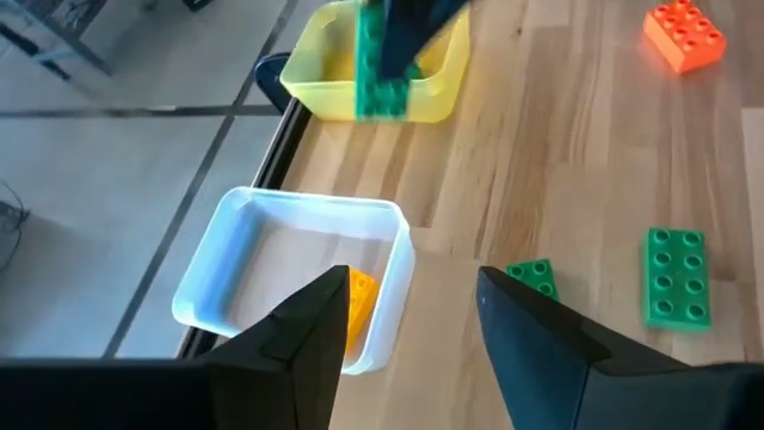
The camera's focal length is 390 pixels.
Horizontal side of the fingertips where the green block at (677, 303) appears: right
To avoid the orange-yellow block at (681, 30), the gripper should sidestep left.
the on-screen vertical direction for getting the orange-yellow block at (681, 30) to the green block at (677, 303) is down
